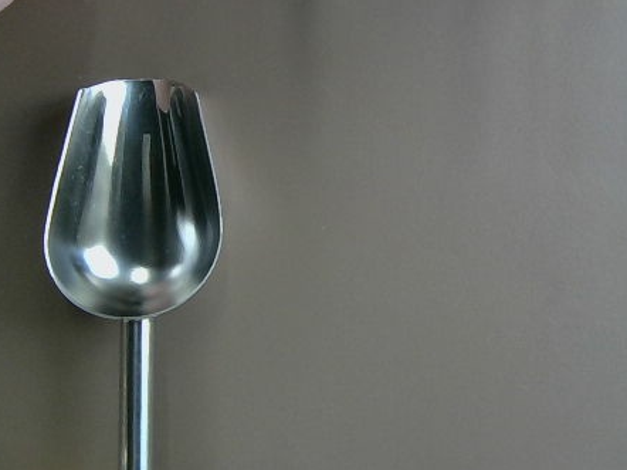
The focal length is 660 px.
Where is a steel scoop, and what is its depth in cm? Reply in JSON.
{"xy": [132, 230], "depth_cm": 39.6}
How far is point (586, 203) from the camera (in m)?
0.452
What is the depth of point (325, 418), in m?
0.431
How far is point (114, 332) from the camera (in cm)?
41.3
